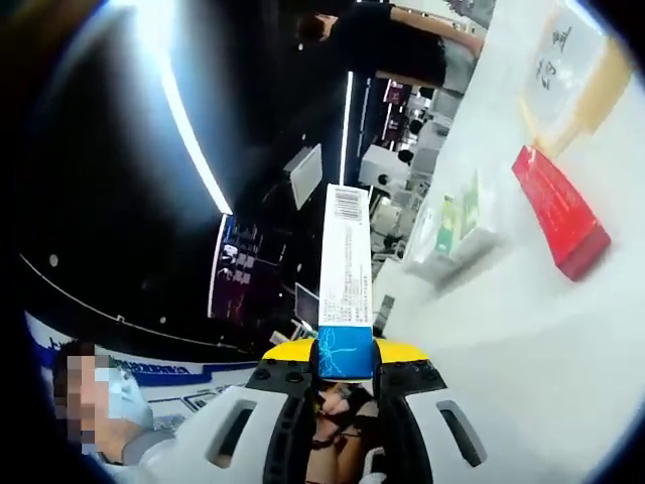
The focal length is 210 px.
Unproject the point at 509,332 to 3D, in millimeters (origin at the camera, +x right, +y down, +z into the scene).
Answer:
(90, 47, 80)

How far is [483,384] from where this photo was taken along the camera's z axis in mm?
78

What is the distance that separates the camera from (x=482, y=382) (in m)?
0.079

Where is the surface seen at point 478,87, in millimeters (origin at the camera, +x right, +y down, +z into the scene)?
(285, -327, 281)

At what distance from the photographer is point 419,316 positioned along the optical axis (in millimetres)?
255

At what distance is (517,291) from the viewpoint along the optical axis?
0.285 feet

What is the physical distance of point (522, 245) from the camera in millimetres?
96

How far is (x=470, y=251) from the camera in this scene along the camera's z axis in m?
0.177

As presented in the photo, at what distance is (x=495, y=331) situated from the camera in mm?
92

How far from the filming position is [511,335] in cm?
7.7

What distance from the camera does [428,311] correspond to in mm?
231

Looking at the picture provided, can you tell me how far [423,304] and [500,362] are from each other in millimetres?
189

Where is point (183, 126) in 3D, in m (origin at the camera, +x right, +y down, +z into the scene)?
(-1.208, -0.905, 1.111)
